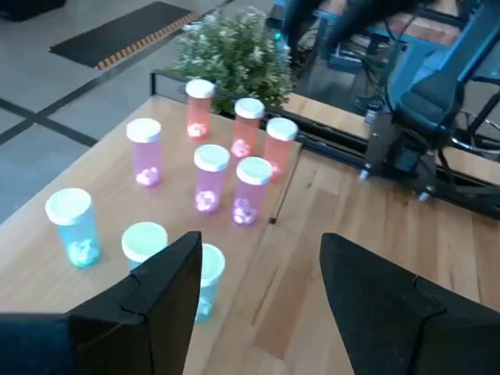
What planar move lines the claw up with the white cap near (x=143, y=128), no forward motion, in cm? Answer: left 9.0, up 0.7
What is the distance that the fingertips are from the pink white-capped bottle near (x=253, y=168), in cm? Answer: 16.4
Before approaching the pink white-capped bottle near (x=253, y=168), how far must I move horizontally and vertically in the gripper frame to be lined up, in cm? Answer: right 0.3, down 2.0
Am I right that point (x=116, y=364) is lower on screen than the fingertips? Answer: yes
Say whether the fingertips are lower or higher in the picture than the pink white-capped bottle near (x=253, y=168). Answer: lower
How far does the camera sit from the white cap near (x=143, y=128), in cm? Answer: 28.7
